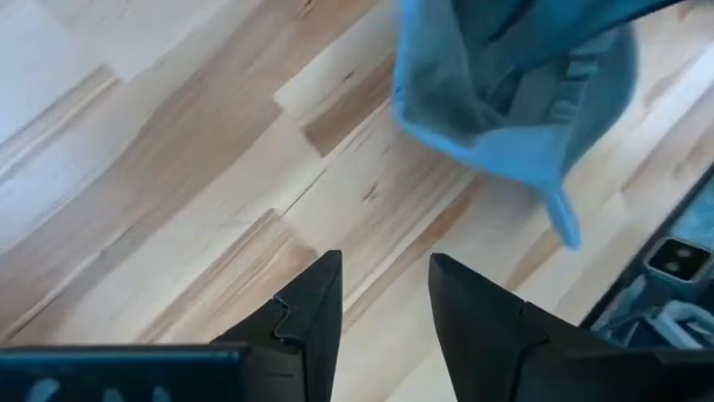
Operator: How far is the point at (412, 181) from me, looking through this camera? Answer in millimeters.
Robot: 252 millimeters.
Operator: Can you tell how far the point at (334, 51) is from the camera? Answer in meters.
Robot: 0.208 meters.
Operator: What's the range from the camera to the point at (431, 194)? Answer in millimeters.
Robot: 262 millimeters.
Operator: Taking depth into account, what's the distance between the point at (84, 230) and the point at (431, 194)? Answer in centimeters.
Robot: 20.1 centimeters.
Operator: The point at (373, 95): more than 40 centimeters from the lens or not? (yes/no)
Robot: No.
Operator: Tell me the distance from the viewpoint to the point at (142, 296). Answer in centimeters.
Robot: 19.5 centimeters.
